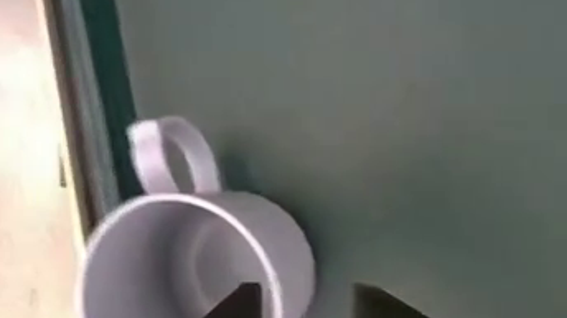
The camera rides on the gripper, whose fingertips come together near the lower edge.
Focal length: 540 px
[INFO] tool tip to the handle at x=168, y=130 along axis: 11.5 centimeters
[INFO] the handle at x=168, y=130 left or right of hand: Left
